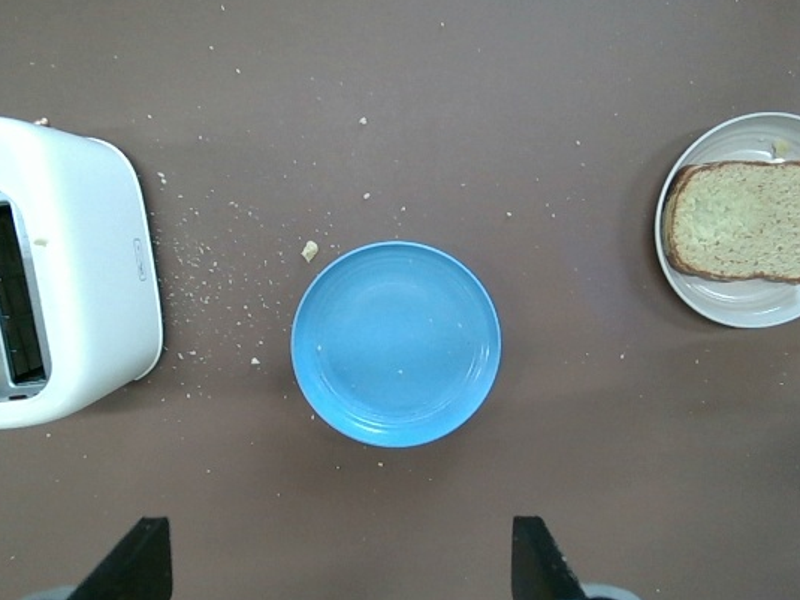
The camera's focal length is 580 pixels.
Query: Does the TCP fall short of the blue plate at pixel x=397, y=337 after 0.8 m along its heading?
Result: nope
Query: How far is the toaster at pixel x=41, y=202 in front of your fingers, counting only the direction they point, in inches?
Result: I'd say 9.4 in.
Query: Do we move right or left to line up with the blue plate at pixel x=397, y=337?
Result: It's right for the blue plate at pixel x=397, y=337.
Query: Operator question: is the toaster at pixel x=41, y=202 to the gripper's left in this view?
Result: yep
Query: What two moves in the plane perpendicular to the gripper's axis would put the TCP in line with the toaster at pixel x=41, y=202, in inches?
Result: It's 8.7 in to the left and 4.5 in up.
